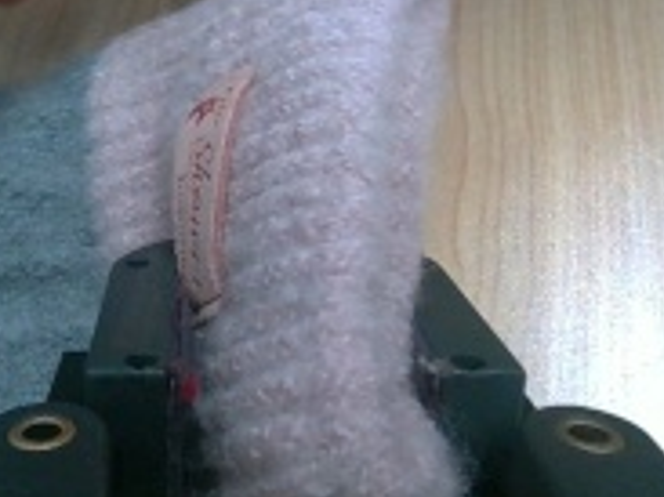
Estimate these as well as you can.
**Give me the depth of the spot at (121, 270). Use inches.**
3.7 inches

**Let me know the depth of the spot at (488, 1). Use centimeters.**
16.7 centimeters

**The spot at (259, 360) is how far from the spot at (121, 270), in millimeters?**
23 millimeters

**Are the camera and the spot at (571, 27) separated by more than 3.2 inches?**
yes

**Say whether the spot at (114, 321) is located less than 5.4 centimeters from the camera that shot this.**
no

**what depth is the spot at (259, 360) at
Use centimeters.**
8.5 centimeters

